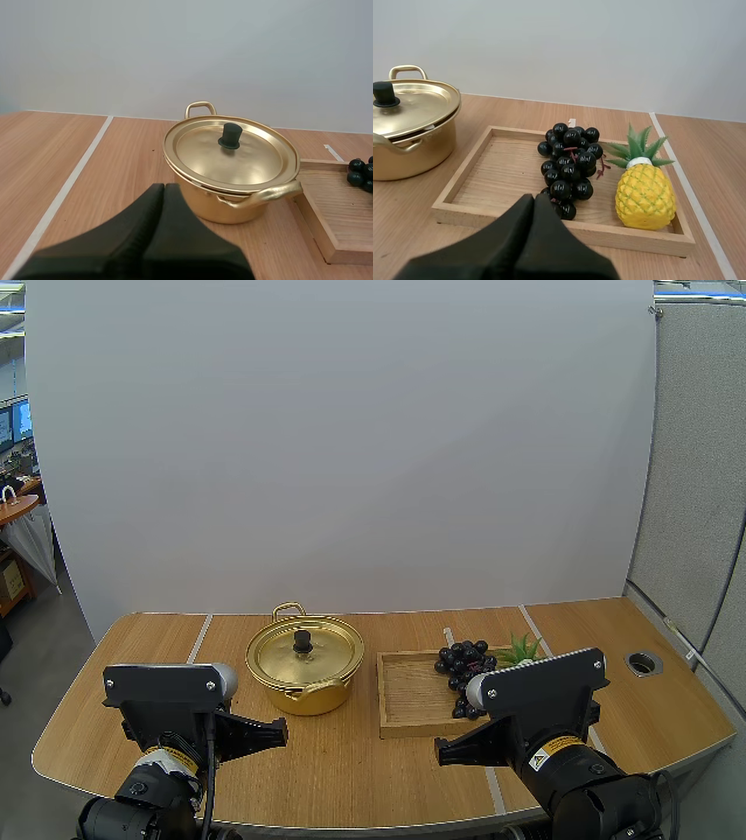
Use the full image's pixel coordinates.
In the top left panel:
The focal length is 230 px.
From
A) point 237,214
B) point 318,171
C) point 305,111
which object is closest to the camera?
point 237,214

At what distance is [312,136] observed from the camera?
49.0 centimetres

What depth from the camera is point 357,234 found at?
26.7cm

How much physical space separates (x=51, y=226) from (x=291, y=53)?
46.4 cm

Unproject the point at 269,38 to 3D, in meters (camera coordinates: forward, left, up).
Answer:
(0.407, -0.143, 0.180)

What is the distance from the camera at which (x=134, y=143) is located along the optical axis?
1.355 feet

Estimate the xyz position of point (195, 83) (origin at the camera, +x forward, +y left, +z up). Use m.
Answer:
(0.453, -0.011, 0.109)

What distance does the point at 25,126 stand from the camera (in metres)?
0.431

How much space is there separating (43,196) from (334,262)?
1.165 ft

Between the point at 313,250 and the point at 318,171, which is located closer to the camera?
the point at 313,250

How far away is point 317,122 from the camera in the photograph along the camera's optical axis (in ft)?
1.642

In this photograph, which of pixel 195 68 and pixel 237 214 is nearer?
pixel 237 214

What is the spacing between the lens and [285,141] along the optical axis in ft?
1.011

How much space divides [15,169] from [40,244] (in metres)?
0.152

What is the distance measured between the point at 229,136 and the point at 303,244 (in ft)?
0.495

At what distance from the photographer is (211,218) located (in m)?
0.268

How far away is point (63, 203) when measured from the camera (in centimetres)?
28.5

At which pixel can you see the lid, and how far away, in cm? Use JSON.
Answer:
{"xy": [245, 160], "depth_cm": 26.5}
